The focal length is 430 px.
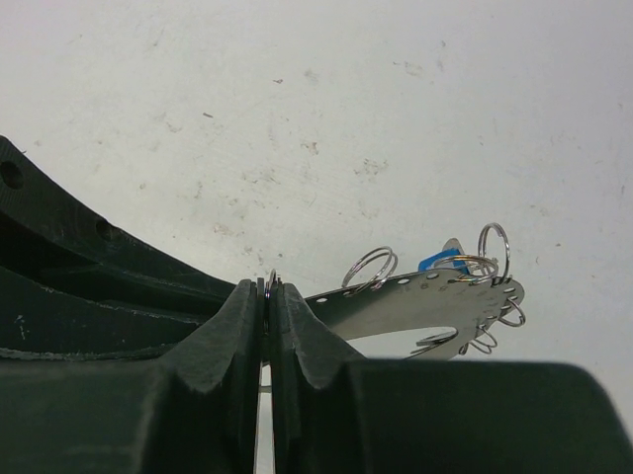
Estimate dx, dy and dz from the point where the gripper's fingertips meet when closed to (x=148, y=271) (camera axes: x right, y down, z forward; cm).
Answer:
(-3.6, -0.7, -1.5)

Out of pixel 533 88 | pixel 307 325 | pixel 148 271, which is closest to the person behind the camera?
pixel 307 325

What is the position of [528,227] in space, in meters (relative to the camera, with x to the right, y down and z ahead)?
(0.215, -0.010, 0.461)

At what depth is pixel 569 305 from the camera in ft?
1.43

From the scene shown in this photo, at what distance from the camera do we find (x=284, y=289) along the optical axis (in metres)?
0.13

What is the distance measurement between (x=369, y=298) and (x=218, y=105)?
1.272 ft

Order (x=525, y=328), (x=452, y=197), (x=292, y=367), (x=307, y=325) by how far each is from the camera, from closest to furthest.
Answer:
1. (x=292, y=367)
2. (x=307, y=325)
3. (x=525, y=328)
4. (x=452, y=197)

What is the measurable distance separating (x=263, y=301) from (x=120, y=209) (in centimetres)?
35.5

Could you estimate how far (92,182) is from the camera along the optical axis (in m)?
0.44

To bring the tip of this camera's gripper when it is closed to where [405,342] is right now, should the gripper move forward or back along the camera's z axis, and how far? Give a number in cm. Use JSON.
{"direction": "forward", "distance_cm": 25.4}

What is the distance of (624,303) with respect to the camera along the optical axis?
17.39 inches

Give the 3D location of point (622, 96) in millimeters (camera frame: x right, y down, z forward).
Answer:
(348, -161, 523)

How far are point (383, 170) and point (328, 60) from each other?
155mm

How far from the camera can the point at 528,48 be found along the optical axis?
21.16 inches

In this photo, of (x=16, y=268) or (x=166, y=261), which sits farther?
(x=166, y=261)

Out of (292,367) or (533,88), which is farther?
(533,88)

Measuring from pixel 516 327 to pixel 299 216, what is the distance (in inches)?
9.19

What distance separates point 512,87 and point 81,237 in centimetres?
52.4

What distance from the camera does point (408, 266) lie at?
1.438 ft

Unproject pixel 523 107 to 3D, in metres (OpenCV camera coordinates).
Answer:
(0.233, -0.148, 0.509)

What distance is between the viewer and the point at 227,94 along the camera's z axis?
1.600 feet

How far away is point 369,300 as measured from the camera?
164 millimetres

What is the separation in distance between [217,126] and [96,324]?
39.3 centimetres

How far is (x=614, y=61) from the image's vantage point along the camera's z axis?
0.54m

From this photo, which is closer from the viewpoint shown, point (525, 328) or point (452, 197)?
point (525, 328)

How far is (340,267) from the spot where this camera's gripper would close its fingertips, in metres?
0.29

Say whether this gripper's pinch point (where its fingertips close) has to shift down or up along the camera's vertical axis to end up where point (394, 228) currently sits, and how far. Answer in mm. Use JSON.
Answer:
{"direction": "up", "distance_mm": 27}
